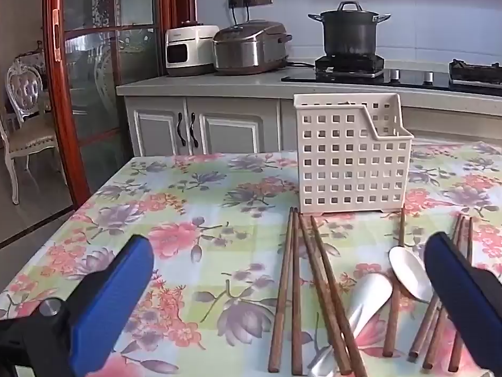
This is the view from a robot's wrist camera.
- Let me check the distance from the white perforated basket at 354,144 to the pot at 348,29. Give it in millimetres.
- 767 millimetres
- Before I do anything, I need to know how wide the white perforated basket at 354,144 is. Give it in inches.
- 5.6 inches
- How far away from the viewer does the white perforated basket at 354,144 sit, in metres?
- 0.393 metres
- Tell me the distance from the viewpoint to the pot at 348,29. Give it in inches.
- 41.1 inches
